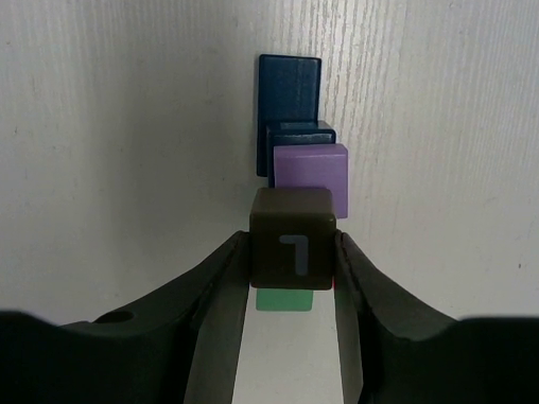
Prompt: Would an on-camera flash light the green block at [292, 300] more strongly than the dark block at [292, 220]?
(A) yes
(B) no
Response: (B)

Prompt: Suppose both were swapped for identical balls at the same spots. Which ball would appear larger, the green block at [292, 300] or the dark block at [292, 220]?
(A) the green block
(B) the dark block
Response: (B)

